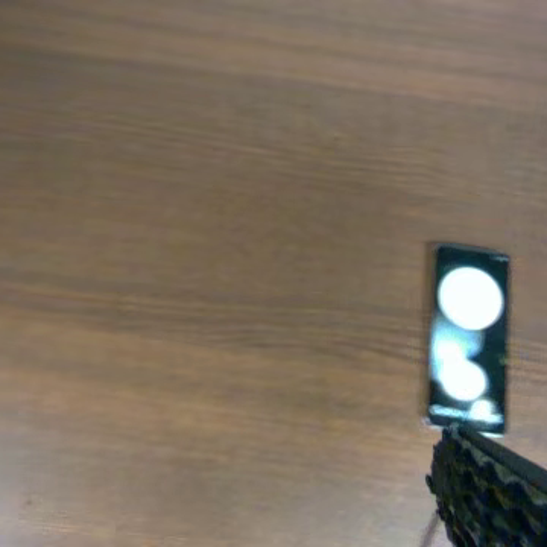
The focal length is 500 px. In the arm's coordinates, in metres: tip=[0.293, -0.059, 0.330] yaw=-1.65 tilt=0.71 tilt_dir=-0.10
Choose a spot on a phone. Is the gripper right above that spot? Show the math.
Phone: at (471, 271)
Where the gripper would land: (203, 413)
Gap right in the image: about 0.247 m
Gap up in the image: about 0.129 m
Image right, in the arm's axes = (cos(yaw), sin(yaw)) = (cos(-1.65), sin(-1.65)) = (-0.079, -0.997)
Image up, in the arm's axes = (-sin(yaw), cos(yaw)) = (0.997, -0.079)
Move = gap right * image right + gap up * image up = 0.247 * (-0.079, -0.997) + 0.129 * (0.997, -0.079) = (0.109, -0.256) m
New position = tip + move = (0.293, -0.059) + (0.109, -0.256) = (0.402, -0.315) m
Distance to move = sqrt(0.109^2 + (-0.256)^2) = 0.278 m
Lined up (within 0.02 m)? 0.278 >= 0.02, so no
